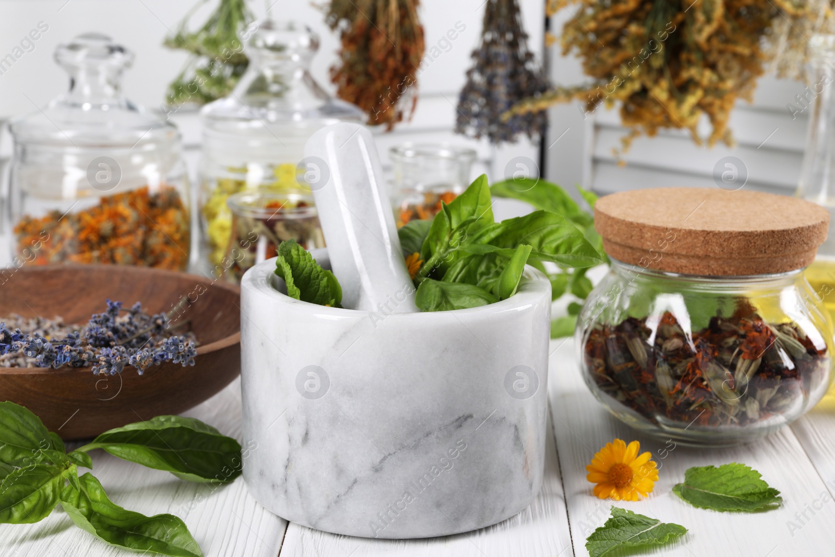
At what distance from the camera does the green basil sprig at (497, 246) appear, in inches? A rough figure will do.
20 in.
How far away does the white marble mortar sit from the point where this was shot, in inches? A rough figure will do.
18 in.
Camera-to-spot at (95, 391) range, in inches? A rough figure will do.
19 in.
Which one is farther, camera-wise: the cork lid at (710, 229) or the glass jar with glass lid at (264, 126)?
The glass jar with glass lid.
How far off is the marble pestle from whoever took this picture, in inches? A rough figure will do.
20 in.
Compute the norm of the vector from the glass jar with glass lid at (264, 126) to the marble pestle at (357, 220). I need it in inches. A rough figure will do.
10 in.
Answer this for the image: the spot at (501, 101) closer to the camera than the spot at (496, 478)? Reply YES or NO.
NO.
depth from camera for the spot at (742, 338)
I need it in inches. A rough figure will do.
20 in.
